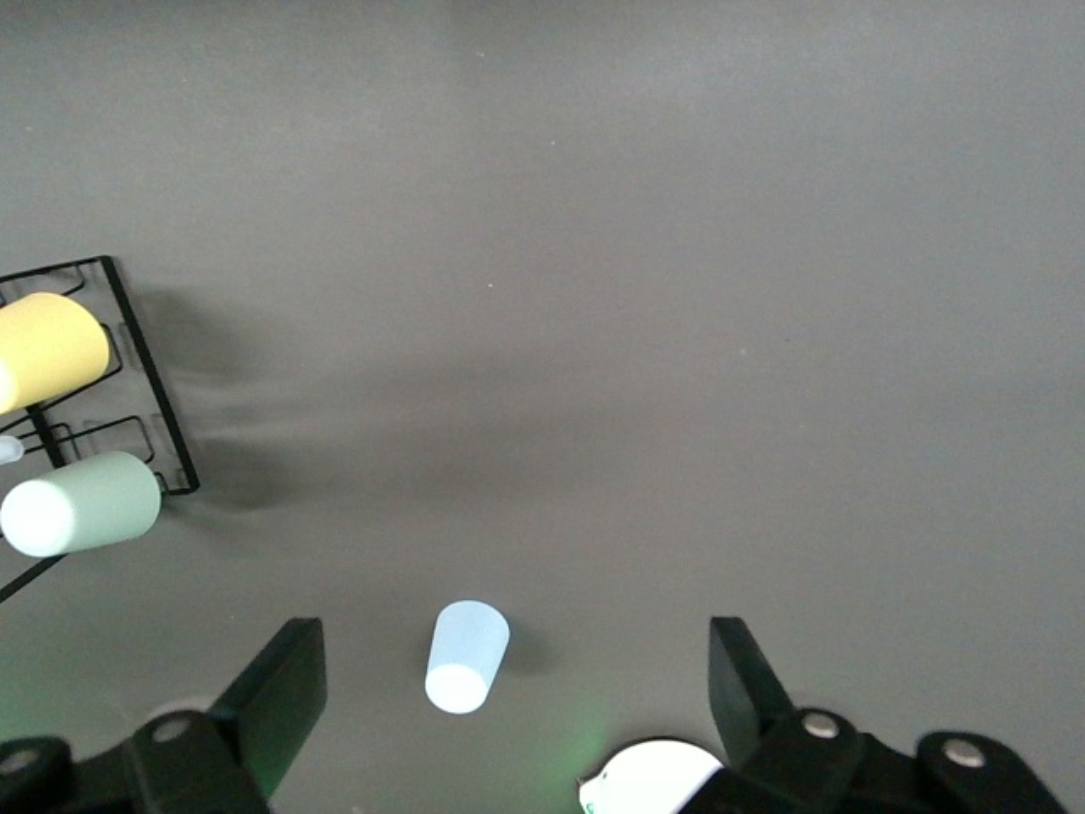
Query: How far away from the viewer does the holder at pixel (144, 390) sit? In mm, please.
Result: The holder at pixel (144, 390) is at a depth of 601 mm.
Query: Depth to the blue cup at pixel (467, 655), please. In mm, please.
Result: Seen from the camera, the blue cup at pixel (467, 655) lies at a depth of 591 mm.
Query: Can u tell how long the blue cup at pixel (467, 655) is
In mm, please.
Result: The maximum extent of the blue cup at pixel (467, 655) is roughly 106 mm.
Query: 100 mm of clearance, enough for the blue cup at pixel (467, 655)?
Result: Yes
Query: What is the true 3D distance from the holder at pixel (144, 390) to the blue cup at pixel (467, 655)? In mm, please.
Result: The real-world distance between the holder at pixel (144, 390) and the blue cup at pixel (467, 655) is approximately 383 mm.
